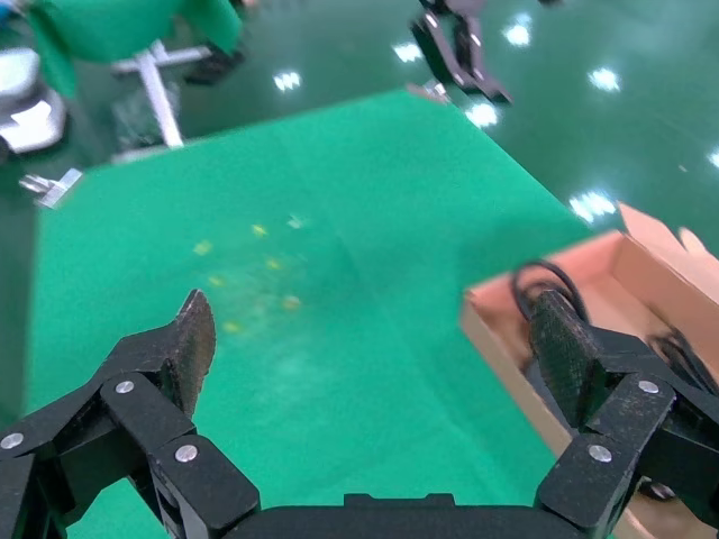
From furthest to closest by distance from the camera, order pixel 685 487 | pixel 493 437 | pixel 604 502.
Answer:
pixel 493 437
pixel 685 487
pixel 604 502

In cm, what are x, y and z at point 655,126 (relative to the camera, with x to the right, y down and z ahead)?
(114.8, -55.7, 194.8)

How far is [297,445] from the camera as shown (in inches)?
15.40

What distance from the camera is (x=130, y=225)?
58.3cm

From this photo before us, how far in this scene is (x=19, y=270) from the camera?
159.8cm

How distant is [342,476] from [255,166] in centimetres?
43.2

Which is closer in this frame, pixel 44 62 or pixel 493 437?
pixel 493 437

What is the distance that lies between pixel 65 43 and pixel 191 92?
3.061 feet

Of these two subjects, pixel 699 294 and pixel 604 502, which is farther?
pixel 699 294

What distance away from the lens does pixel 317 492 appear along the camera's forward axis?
0.36 m

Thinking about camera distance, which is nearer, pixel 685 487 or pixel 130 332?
pixel 685 487

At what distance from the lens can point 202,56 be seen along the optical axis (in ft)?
8.97

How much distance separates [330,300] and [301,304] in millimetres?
30

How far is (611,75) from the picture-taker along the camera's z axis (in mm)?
2215

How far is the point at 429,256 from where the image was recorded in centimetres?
53.8

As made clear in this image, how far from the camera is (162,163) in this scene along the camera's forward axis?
0.67 metres

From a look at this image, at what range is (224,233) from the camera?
0.57m

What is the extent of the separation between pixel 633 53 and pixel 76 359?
2638mm

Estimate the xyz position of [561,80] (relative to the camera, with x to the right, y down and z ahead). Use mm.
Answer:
(889, -838, 2206)

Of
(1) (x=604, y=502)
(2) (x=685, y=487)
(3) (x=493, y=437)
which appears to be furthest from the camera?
(3) (x=493, y=437)

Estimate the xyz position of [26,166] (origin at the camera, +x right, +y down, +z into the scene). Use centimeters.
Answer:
(-142.6, -44.0, 202.4)

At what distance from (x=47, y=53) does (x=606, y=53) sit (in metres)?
2.29

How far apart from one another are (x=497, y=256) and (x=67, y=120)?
2.43 m
